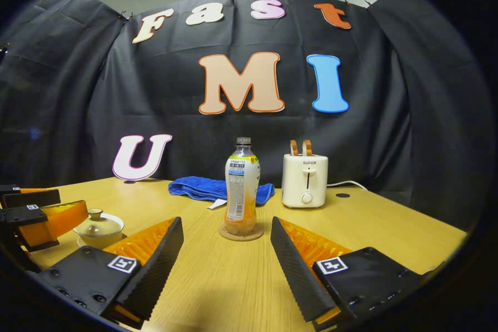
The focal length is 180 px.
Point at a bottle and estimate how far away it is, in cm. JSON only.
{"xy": [242, 172], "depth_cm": 31.0}
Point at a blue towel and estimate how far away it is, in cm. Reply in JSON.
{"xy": [200, 188], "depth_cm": 60.6}
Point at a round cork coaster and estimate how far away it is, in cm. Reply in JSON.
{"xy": [257, 231], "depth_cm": 34.3}
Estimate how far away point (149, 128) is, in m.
0.903
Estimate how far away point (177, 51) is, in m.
0.812
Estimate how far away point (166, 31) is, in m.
0.831
